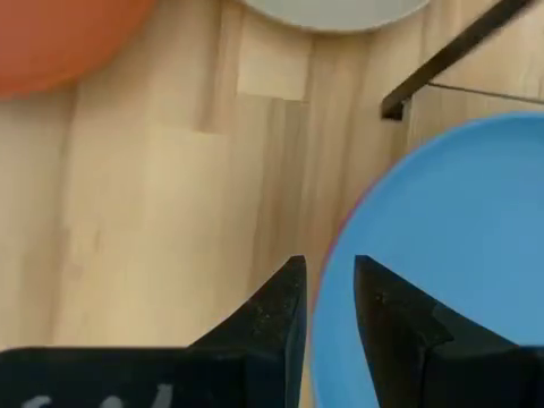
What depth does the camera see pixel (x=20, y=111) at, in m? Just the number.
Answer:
0.222
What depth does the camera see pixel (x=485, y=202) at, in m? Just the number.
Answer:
0.175
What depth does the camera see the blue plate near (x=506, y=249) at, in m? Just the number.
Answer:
0.181
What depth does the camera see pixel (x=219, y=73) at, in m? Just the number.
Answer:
0.224
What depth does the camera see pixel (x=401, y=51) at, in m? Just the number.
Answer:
0.226
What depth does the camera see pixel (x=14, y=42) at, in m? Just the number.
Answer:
0.220
